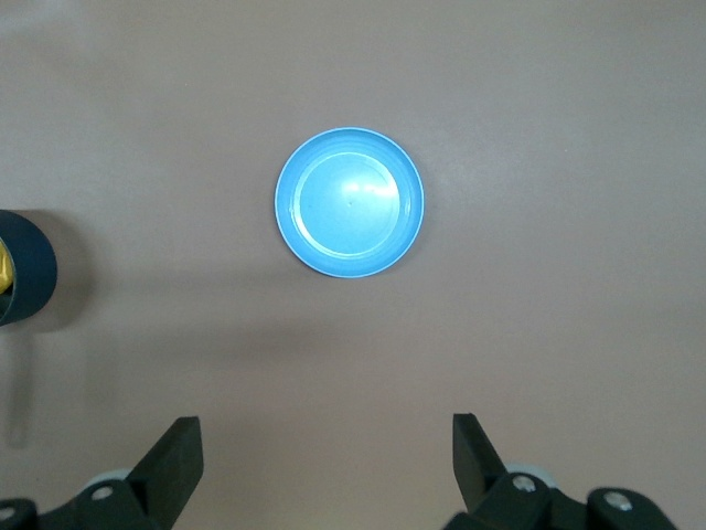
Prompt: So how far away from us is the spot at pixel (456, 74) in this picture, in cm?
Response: 56.8cm

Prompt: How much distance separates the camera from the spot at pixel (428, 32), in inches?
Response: 22.1in

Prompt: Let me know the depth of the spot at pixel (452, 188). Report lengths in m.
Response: 0.585m

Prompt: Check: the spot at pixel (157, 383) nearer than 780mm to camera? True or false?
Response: true

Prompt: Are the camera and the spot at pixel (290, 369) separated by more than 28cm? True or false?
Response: true

